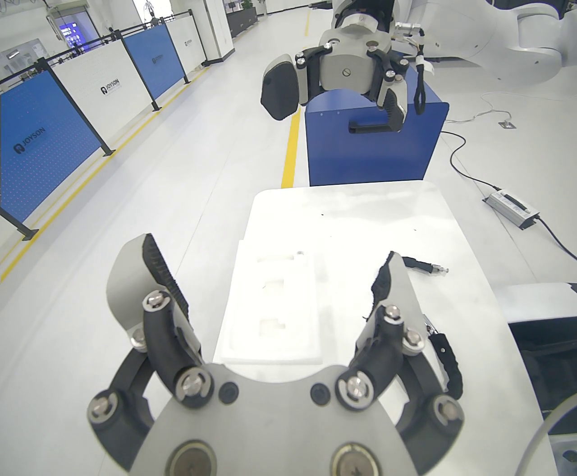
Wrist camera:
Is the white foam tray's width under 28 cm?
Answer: Yes
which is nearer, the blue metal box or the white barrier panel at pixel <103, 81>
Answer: The blue metal box
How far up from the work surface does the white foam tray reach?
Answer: 3.9 cm
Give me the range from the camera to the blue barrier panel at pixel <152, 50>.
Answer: 347.6 cm
